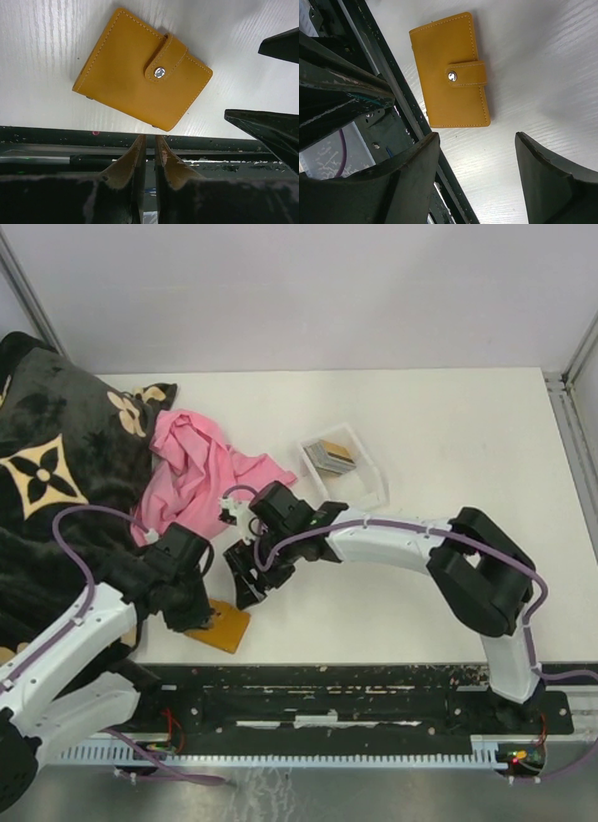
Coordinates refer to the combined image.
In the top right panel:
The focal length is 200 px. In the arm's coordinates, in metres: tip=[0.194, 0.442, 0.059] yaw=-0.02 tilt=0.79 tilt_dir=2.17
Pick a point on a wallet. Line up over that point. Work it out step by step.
Wallet: pixel (457, 102)
Where the gripper would land: (503, 118)
Offset right in the image ≈ -0.044 m
Offset up in the image ≈ 0.013 m
Image right, in the arm's axes = (cos(yaw), sin(yaw)) = (cos(-0.02), sin(-0.02)) = (1.000, -0.020)
Image up, in the arm's axes = (-sin(yaw), cos(yaw)) = (0.020, 1.000)
Move = offset right × image right + offset up × image up = -0.044 × (1.000, -0.020) + 0.013 × (0.020, 1.000) = (-0.044, 0.014) m
Target = tip + move = (0.194, 0.442) + (-0.044, 0.014) = (0.150, 0.456) m
Distance to move = √((-0.044)² + 0.014²) = 0.046 m
Lined up before moving (within 0.02 m)? 0.046 ≥ 0.02, so no
